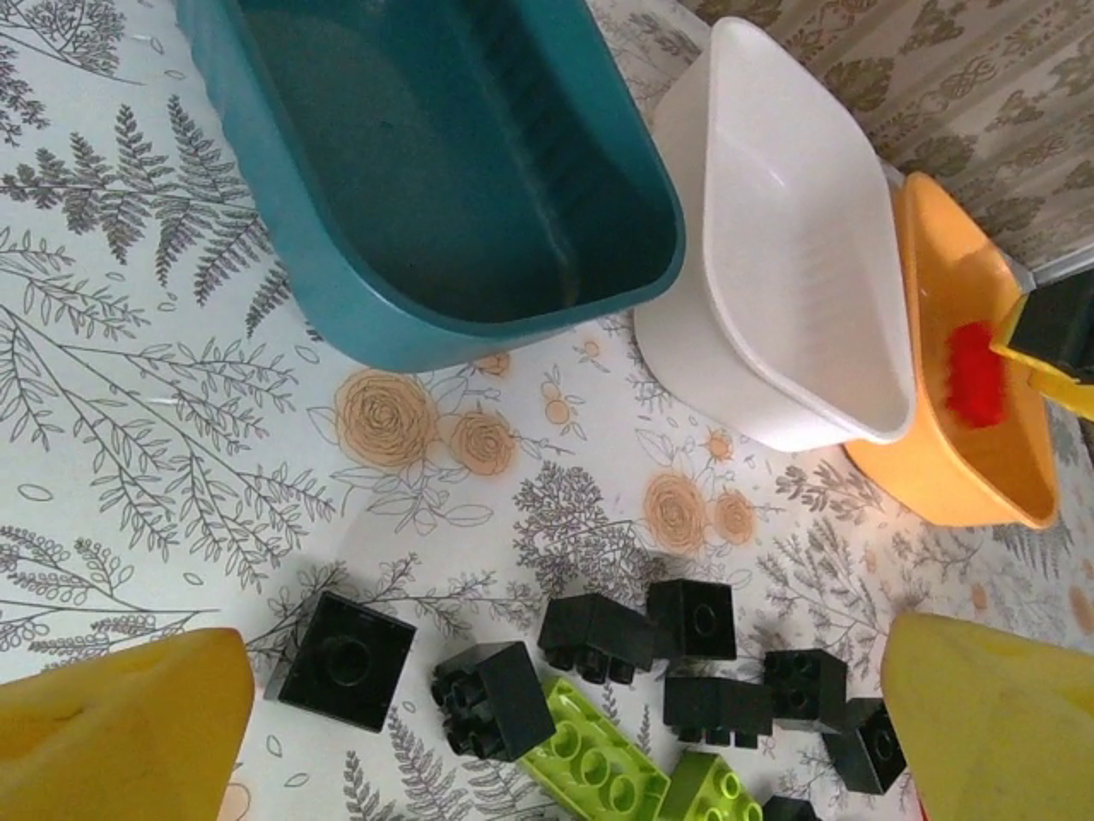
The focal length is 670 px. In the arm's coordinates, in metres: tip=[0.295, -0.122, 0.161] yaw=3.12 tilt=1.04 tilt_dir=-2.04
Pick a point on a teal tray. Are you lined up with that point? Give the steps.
Teal tray: pixel (450, 163)
Going straight down, the gripper lands at: (309, 690)
Offset right in the picture ~ 0.034 m
Offset up in the picture ~ 0.223 m
Picture right, in the arm's axes = (cos(yaw), sin(yaw)) = (cos(3.12), sin(3.12)) = (-1.000, 0.022)
Picture up, in the arm's axes = (-sin(yaw), cos(yaw)) = (-0.022, -1.000)
Move = offset right * picture right + offset up * picture up = 0.034 * (-1.000, 0.022) + 0.223 * (-0.022, -1.000) = (-0.039, -0.222) m
Goal = tip + move = (0.295, -0.122) + (-0.039, -0.222) = (0.256, -0.344) m
Distance to move = sqrt((-0.039)**2 + (-0.222)**2) = 0.225 m
Lined up (within 0.02 m)? 0.225 >= 0.02, so no
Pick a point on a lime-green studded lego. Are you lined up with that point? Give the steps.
Lime-green studded lego: pixel (587, 765)
Going straight down, the gripper lands at: (309, 690)
Offset right in the picture ~ 0.108 m
Offset up in the picture ~ -0.024 m
Picture right, in the arm's axes = (cos(yaw), sin(yaw)) = (cos(3.12), sin(3.12)) = (-1.000, 0.022)
Picture up, in the arm's axes = (-sin(yaw), cos(yaw)) = (-0.022, -1.000)
Move = offset right * picture right + offset up * picture up = 0.108 * (-1.000, 0.022) + (-0.024) * (-0.022, -1.000) = (-0.107, 0.026) m
Goal = tip + move = (0.295, -0.122) + (-0.107, 0.026) = (0.188, -0.096) m
Distance to move = sqrt((-0.107)**2 + 0.026**2) = 0.110 m
Lined up (within 0.02 m)? 0.110 >= 0.02, so no
